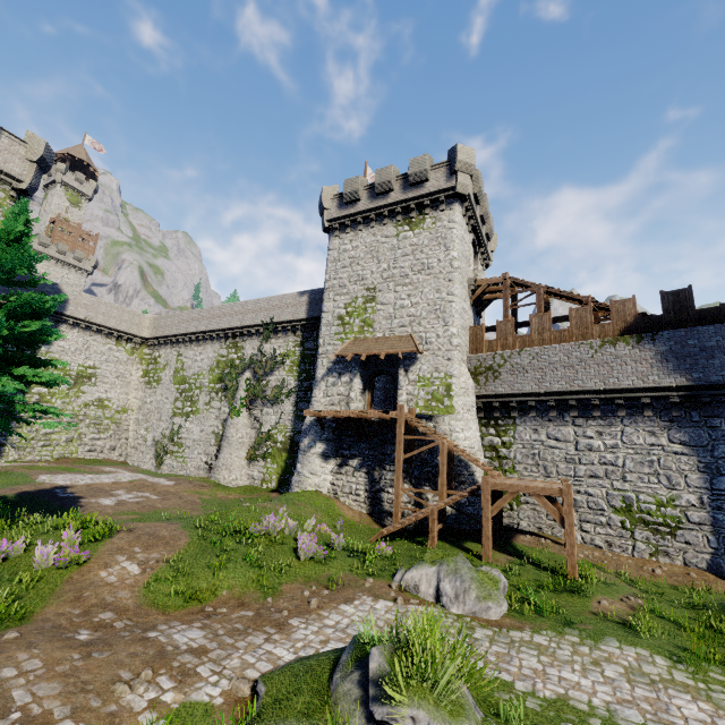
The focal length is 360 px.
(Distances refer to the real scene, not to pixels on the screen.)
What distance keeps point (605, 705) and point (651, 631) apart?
3.92 metres

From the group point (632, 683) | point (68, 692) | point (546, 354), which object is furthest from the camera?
point (546, 354)

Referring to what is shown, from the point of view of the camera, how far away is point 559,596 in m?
11.8

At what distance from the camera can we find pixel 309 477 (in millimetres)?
22766

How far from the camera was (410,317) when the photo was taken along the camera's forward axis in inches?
898

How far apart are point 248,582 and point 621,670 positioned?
9707 millimetres

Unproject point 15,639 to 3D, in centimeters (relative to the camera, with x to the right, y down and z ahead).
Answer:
(-668, 533, 697)

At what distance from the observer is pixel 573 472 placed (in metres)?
18.2

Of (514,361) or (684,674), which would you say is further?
(514,361)

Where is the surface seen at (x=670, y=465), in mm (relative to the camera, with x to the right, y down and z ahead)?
(13449, 4483, 15852)

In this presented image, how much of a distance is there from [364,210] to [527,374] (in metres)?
15.7

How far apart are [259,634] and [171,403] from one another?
3228 centimetres

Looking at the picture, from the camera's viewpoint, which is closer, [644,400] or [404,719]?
[404,719]

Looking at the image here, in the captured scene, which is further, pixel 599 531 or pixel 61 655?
pixel 599 531

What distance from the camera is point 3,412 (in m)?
12.7

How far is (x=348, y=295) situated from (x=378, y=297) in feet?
8.01

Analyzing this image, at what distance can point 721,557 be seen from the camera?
14273 mm

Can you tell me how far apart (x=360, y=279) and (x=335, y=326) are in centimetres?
374

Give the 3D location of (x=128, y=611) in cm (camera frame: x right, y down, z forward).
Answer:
(-565, 601, 876)

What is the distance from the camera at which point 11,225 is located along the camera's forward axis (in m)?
12.3

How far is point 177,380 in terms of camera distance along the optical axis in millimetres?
36500

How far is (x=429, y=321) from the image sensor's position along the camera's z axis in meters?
22.1

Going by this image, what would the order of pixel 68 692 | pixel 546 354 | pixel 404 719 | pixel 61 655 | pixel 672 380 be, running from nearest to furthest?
1. pixel 404 719
2. pixel 68 692
3. pixel 61 655
4. pixel 672 380
5. pixel 546 354
